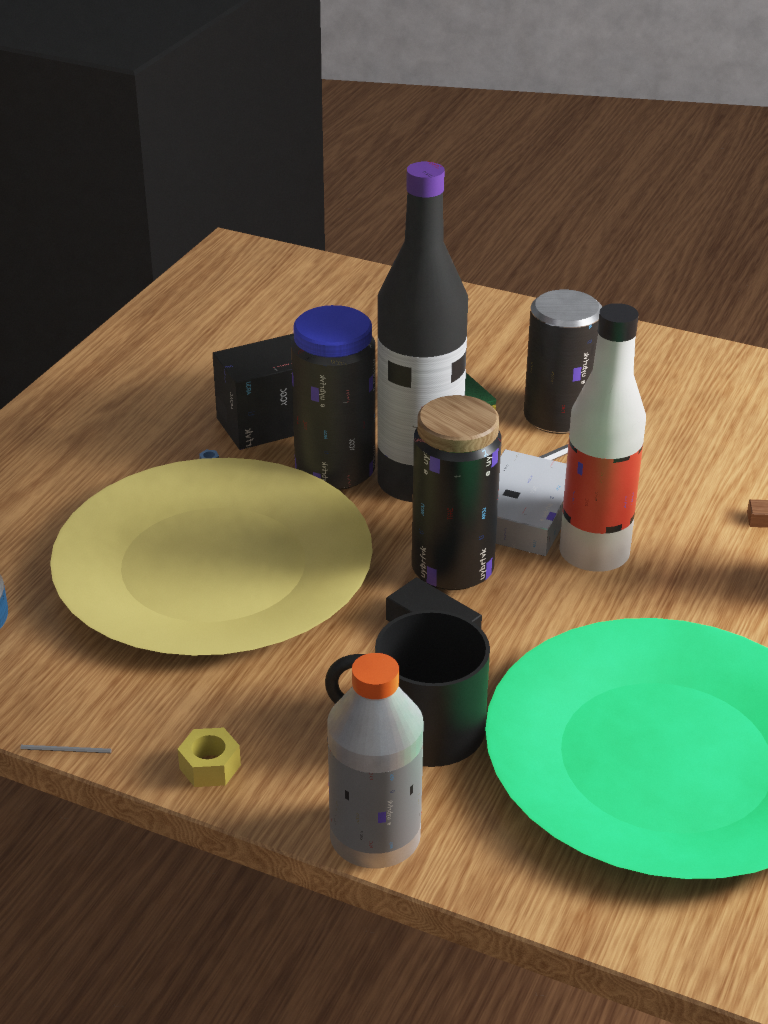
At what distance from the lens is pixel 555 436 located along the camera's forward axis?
153.0 centimetres

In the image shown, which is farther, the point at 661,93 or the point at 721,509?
the point at 661,93

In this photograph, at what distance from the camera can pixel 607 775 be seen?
46.16 inches

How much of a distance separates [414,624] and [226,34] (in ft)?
3.980

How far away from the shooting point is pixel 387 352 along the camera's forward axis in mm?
1369

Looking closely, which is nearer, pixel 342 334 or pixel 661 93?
pixel 342 334

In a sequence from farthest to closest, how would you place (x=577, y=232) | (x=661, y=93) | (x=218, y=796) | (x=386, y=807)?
1. (x=661, y=93)
2. (x=577, y=232)
3. (x=218, y=796)
4. (x=386, y=807)

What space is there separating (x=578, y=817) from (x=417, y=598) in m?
0.247

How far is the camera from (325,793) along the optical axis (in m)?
1.163

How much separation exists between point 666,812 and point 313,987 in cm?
99.7

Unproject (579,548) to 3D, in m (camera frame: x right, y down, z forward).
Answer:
(0.163, 0.030, 1.359)

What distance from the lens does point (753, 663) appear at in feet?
4.103

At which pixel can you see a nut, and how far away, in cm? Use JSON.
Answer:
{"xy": [209, 767], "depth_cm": 115.6}

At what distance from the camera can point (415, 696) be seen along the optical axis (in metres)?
1.145

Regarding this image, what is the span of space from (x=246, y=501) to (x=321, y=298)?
381 mm

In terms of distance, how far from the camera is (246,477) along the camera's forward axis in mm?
1451

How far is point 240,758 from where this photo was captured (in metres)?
1.190

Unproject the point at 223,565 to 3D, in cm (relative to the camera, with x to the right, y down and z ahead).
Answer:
(-13.5, 4.5, 136.6)
